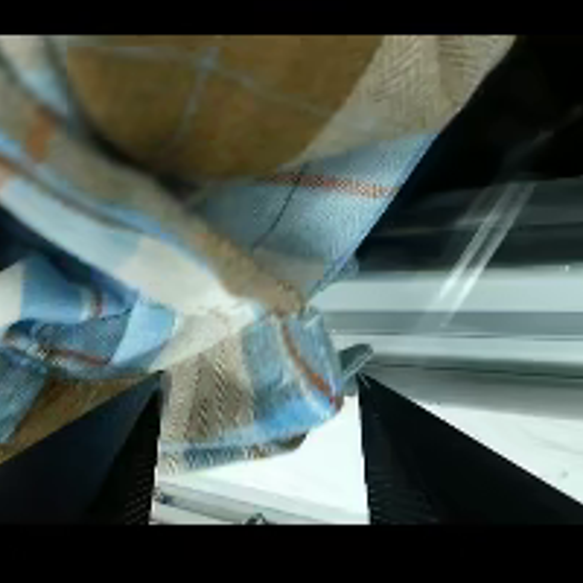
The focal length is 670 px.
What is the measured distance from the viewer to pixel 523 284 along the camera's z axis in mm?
178

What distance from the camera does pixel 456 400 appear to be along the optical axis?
21.0 centimetres

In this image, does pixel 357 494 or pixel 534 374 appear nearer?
pixel 534 374

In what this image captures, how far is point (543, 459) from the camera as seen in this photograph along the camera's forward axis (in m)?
0.204

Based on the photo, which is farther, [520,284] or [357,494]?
[357,494]

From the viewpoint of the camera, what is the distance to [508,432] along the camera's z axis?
206mm

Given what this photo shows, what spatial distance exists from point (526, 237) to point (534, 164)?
1.9 cm

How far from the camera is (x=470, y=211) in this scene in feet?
0.573

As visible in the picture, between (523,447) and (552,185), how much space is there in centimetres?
8.5

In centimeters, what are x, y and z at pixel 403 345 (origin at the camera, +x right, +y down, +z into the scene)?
(3.5, 1.7, 21.0)

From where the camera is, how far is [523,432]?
0.203 m

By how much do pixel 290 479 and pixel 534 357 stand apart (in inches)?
5.19

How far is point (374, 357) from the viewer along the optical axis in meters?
0.219

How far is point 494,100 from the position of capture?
0.157 metres

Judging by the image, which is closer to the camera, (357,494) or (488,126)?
(488,126)

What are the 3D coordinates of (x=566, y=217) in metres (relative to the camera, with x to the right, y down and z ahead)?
(0.065, -0.017, 0.163)

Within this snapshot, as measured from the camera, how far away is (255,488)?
30.2 cm

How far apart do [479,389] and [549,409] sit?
0.020 m

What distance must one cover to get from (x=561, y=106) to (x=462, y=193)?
0.031m

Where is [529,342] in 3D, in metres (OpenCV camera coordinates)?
(0.065, 0.014, 0.186)
